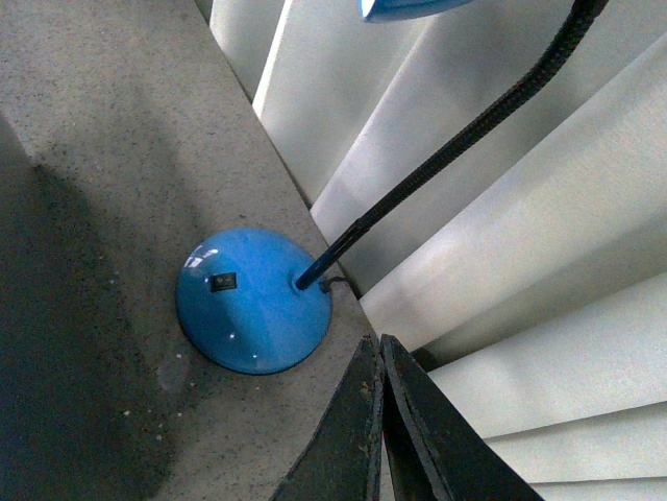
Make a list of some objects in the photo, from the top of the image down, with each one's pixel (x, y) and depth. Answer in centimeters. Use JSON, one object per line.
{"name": "white curtain", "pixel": [533, 267], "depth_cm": 26.7}
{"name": "blue desk lamp", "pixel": [252, 301], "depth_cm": 34.7}

